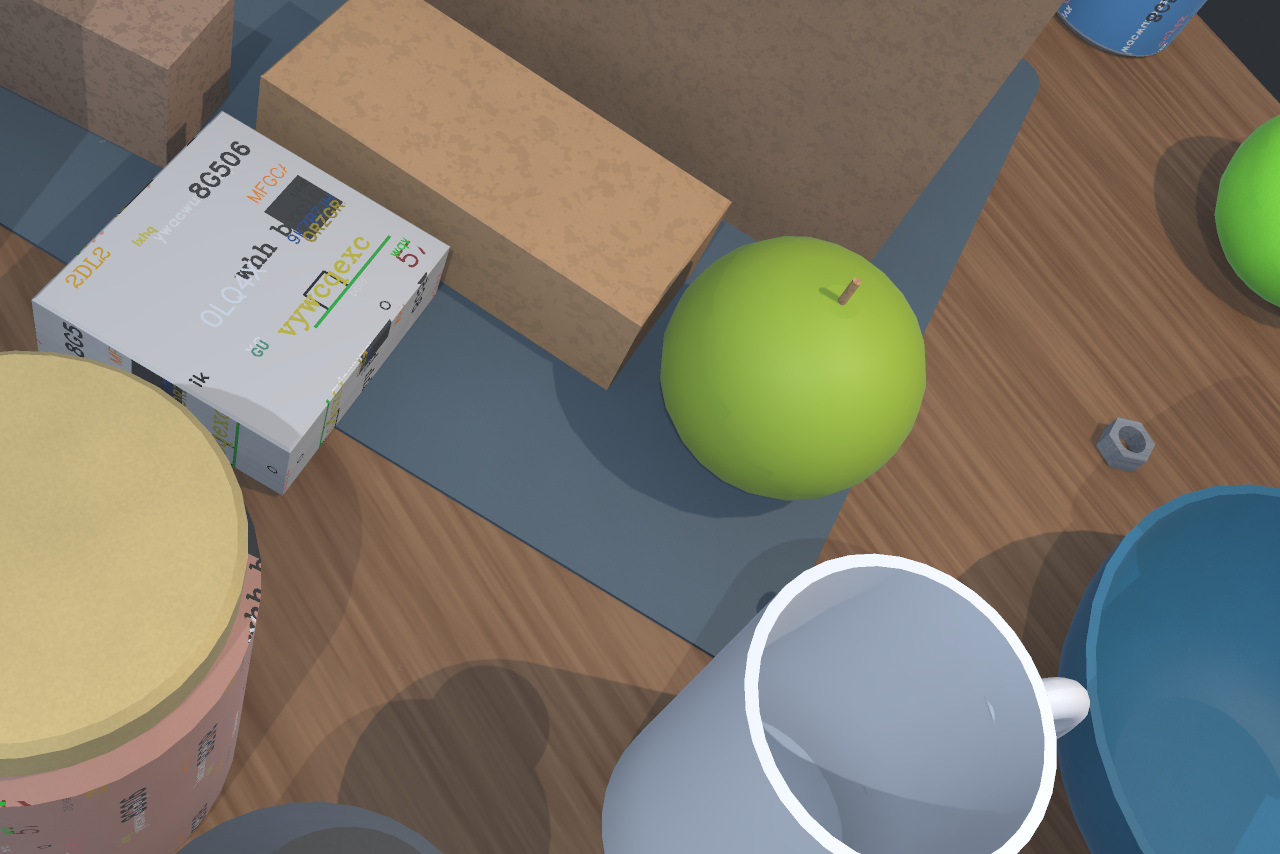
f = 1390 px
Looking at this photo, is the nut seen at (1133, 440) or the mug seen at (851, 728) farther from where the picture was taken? the nut
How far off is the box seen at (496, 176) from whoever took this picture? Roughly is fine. 42 centimeters
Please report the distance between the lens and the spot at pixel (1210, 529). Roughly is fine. 43 centimeters
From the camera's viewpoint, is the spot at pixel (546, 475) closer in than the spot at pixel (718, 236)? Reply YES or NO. YES
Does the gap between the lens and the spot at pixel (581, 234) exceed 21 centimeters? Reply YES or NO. YES
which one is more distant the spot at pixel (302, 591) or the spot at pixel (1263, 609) the spot at pixel (1263, 609)
